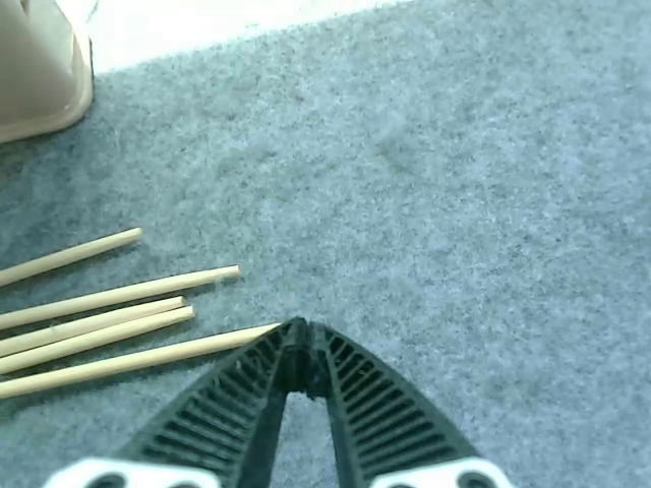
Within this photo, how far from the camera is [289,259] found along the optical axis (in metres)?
0.180

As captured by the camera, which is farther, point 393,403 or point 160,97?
point 160,97

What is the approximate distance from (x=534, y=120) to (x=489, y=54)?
0.140ft

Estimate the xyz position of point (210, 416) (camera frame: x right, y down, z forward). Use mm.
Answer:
(-24, 33, 88)

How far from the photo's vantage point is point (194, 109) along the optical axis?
0.700ft

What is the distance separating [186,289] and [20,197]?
0.292 feet

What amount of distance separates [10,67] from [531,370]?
0.752 feet

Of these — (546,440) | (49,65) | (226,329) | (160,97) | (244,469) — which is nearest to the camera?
(244,469)

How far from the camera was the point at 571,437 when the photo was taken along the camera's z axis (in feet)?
0.489

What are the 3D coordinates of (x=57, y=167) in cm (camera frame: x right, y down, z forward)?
(-12.3, -3.4, 20.3)

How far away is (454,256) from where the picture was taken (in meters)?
0.177

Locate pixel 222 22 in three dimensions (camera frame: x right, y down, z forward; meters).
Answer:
(-0.059, -0.114, 0.237)

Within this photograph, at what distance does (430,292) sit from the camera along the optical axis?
0.564ft

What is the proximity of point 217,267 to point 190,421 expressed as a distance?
98 millimetres

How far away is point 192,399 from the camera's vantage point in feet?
0.302

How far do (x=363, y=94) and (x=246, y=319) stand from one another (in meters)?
0.116

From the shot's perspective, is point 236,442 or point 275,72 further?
point 275,72

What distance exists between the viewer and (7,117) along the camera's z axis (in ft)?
0.662

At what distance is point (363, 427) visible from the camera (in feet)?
0.284

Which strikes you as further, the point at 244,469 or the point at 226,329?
the point at 226,329

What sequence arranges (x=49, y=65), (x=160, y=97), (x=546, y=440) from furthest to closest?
1. (x=160, y=97)
2. (x=49, y=65)
3. (x=546, y=440)

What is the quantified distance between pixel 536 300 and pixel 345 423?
0.109 m

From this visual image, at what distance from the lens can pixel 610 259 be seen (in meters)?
0.174
